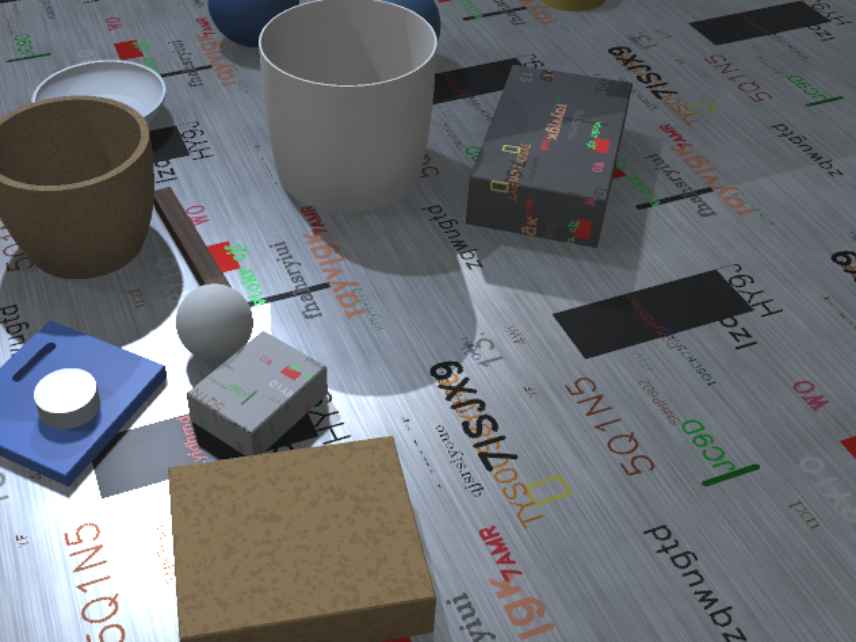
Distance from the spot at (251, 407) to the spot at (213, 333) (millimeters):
48 mm
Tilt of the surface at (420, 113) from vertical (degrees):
2°
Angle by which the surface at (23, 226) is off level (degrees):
84°
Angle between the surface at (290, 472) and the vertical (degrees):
90°
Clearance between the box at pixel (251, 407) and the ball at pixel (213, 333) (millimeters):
4 mm
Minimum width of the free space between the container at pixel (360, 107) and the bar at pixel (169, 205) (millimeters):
65 mm
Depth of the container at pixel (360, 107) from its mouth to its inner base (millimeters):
89 mm
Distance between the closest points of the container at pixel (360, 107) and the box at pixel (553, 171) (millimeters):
34 mm
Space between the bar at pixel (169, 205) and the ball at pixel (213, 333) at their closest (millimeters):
10 mm
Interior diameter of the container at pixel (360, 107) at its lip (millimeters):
101 mm
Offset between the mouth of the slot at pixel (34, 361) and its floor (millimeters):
4 mm
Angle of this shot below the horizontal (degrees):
43°
